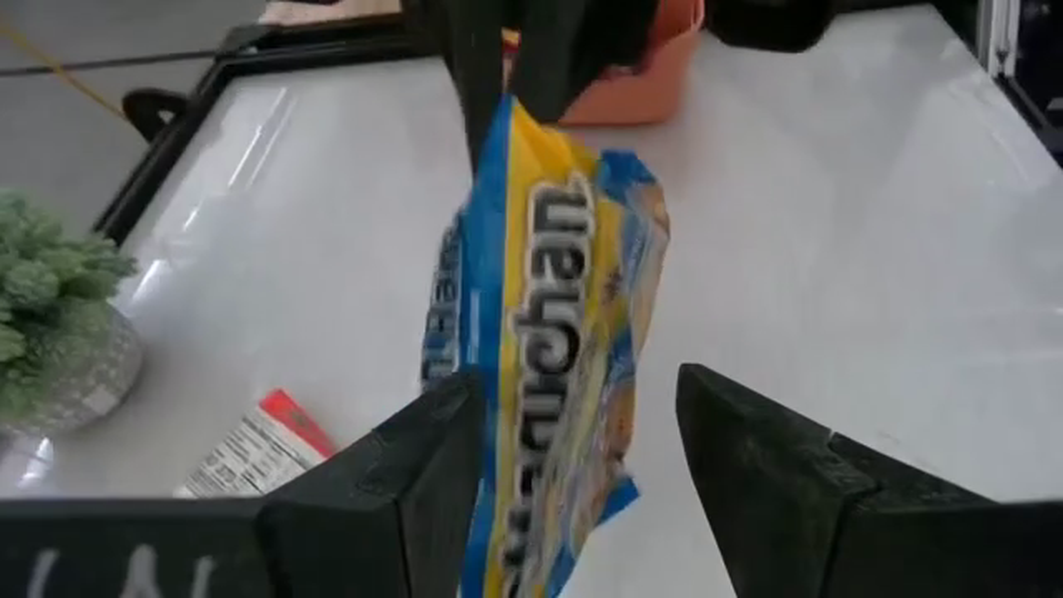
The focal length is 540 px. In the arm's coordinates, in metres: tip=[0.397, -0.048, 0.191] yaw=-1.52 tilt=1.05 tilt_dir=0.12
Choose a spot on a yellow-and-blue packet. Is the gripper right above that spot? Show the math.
Yellow-and-blue packet: pixel (557, 316)
Spot straight below the gripper: (587, 405)
Gap right in the image ≈ -0.004 m
Gap up in the image ≈ 0.012 m
Image right, in the arm's axes = (cos(yaw), sin(yaw)) = (cos(-1.52), sin(-1.52)) = (0.051, -0.999)
Image up, in the arm's axes = (-sin(yaw), cos(yaw)) = (0.999, 0.051)
Move = gap right × image right + gap up × image up = -0.004 × (0.051, -0.999) + 0.012 × (0.999, 0.051) = (0.012, 0.005) m
New position = tip + move = (0.397, -0.048) + (0.012, 0.005) = (0.409, -0.043) m
Distance to move = √(0.012² + 0.005²) = 0.013 m
Lined up (within 0.02 m)? 0.013 < 0.02, so yes
